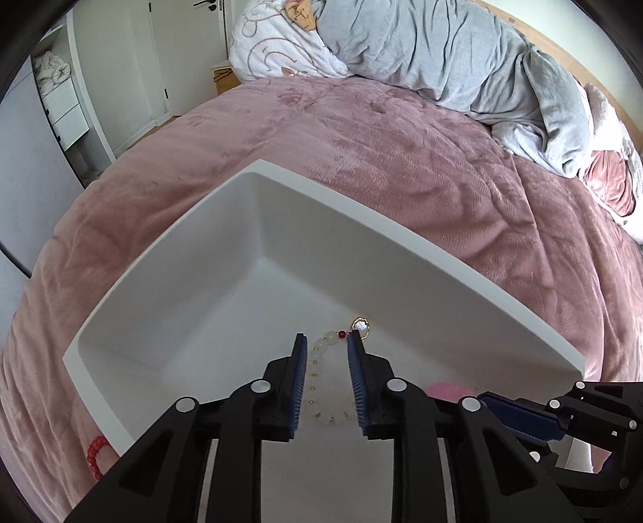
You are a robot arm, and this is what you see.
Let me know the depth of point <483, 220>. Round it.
0.29m
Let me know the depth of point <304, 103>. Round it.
0.41m
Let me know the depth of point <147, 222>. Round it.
0.22m
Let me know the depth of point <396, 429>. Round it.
0.07m
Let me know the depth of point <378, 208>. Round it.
0.28m
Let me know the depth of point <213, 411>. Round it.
0.07m
